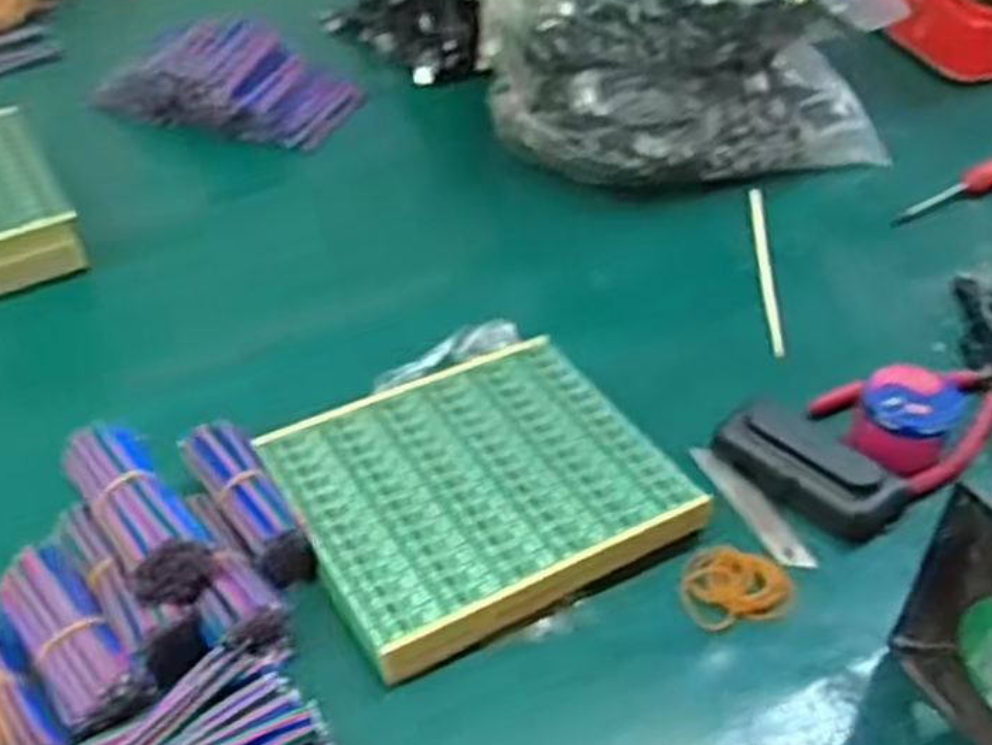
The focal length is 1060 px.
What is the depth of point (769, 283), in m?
0.74
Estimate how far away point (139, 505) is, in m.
0.51
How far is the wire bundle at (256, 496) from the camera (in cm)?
57.4
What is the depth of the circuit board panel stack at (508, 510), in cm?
58.4
